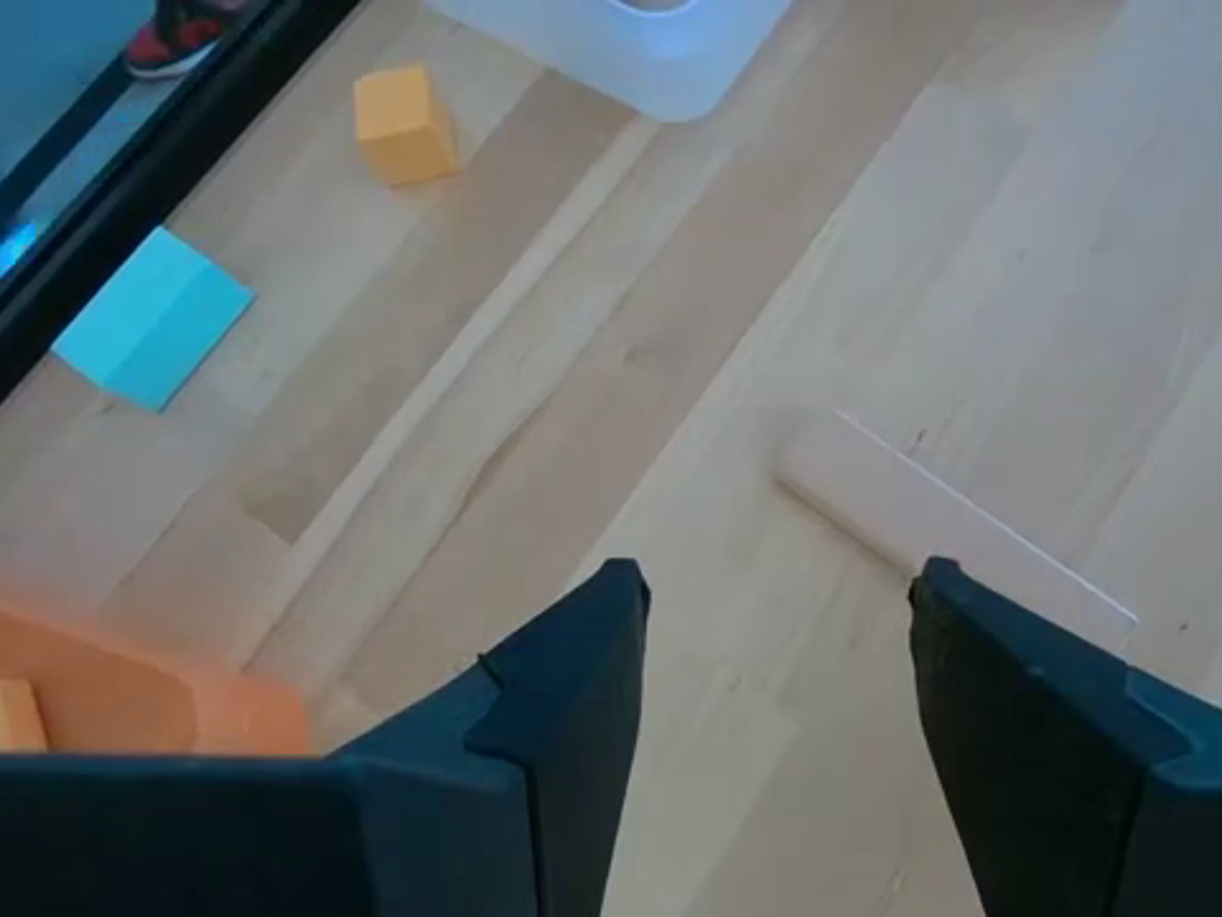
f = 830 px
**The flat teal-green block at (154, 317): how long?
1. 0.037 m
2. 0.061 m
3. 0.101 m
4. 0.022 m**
2

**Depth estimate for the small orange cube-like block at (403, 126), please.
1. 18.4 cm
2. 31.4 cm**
2

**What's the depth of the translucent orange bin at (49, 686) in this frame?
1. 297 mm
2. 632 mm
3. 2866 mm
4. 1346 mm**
1

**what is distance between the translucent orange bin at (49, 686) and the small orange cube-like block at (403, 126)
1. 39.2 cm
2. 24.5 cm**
2

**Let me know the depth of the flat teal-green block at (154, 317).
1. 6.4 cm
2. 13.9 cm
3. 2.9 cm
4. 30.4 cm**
4

